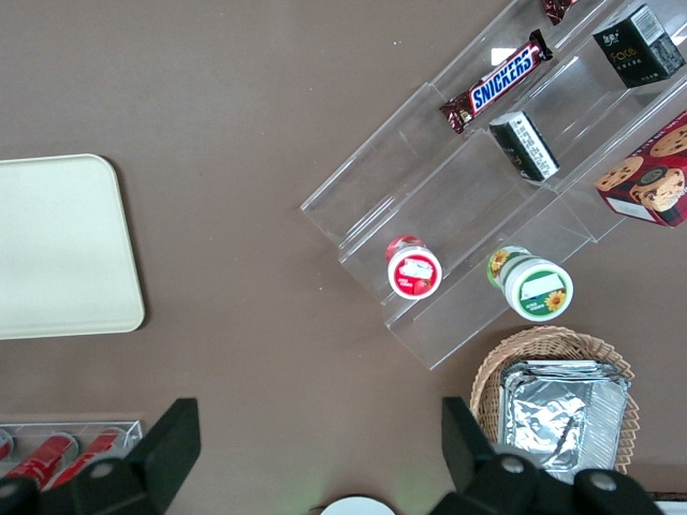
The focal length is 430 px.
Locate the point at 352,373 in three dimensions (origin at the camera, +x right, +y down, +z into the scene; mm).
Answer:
(4, 183, 652)

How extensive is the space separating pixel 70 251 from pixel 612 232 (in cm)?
75.9

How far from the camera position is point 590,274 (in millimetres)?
600

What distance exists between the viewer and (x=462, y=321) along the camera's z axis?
53.9cm

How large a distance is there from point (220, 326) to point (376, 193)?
1.005 feet

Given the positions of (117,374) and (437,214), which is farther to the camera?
(117,374)

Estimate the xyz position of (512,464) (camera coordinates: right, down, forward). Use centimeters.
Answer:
(3.8, 4.9, 10.1)

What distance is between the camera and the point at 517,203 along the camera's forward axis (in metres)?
0.580

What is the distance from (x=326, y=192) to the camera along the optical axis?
0.581 meters

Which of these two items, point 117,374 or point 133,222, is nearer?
point 133,222

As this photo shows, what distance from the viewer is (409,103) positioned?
55.2cm

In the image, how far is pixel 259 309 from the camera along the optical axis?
0.632 metres

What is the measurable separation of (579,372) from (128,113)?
0.697 m

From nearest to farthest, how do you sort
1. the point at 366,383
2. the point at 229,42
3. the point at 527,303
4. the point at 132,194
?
the point at 527,303
the point at 229,42
the point at 132,194
the point at 366,383

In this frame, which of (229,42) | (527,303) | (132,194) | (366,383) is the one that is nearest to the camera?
(527,303)

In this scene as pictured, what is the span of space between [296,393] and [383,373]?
13.9cm

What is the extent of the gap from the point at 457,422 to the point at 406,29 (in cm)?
52.9

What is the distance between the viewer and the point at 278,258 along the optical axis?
612 mm

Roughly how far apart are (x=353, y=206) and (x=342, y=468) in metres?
0.426

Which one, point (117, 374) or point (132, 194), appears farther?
point (117, 374)

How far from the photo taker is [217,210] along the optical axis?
59.9cm

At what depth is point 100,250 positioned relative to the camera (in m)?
0.618

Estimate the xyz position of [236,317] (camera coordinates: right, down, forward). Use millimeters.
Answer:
(-170, 94, 637)
